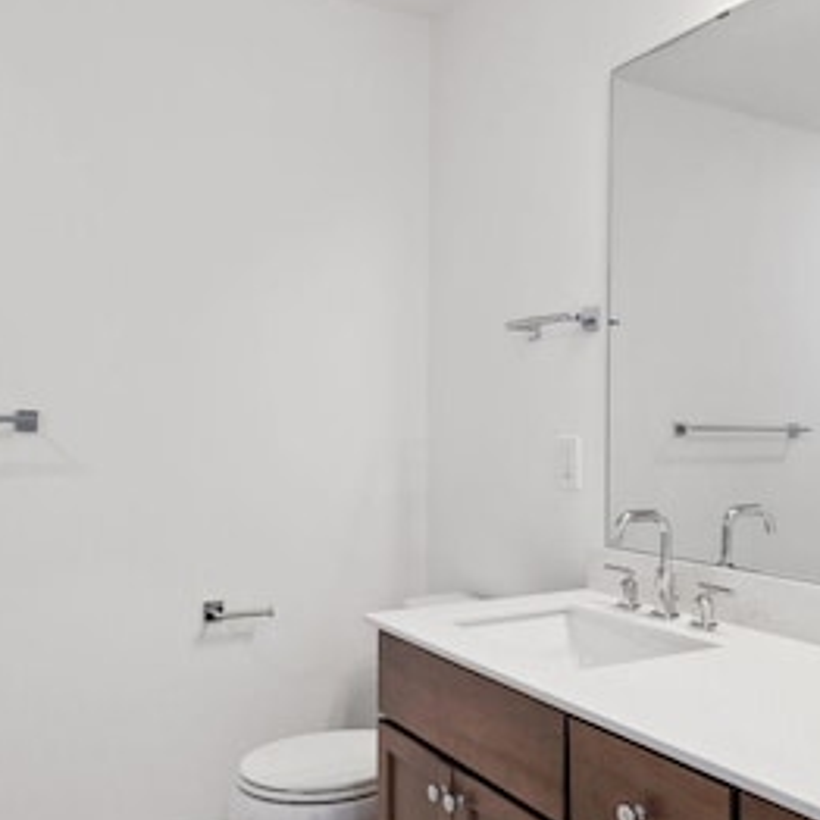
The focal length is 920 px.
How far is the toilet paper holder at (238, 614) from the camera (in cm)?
252.7
